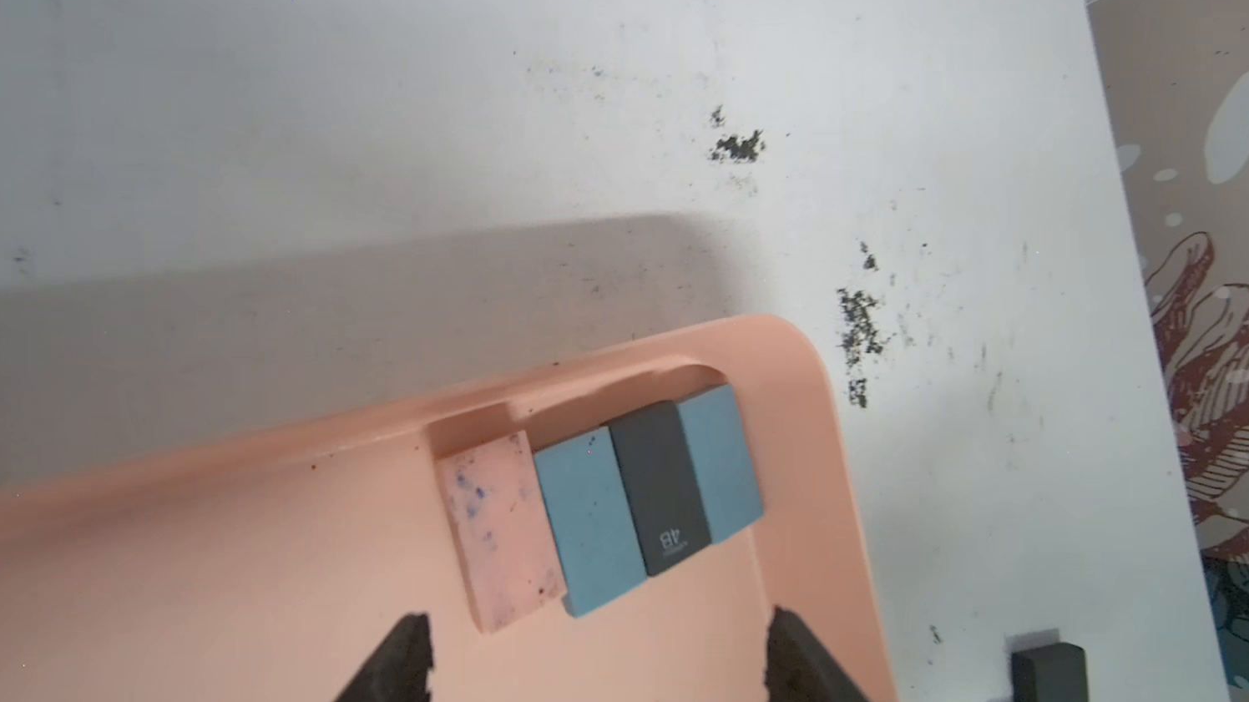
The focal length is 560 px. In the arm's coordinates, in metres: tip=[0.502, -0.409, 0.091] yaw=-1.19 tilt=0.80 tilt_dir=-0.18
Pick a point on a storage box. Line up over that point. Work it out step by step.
Storage box: at (144, 612)
Going straight down, the gripper lands at: (486, 567)
Error right in the picture ≈ -0.072 m
Error up in the picture ≈ -0.002 m
Picture right, in the arm's axes = (cos(yaw), sin(yaw)) = (cos(-1.19), sin(-1.19)) = (0.372, -0.928)
Picture up, in the arm's axes = (-sin(yaw), cos(yaw)) = (0.928, 0.372)
Move = error right × picture right + error up × picture up = -0.072 × (0.372, -0.928) + (-0.002) × (0.928, 0.372) = (-0.029, 0.066) m
Goal = tip + move = (0.502, -0.409) + (-0.029, 0.066) = (0.473, -0.343) m
Length of the move = √((-0.029)² + 0.066²) = 0.072 m
Lined up before moving (within 0.02 m)? 0.072 ≥ 0.02, so no
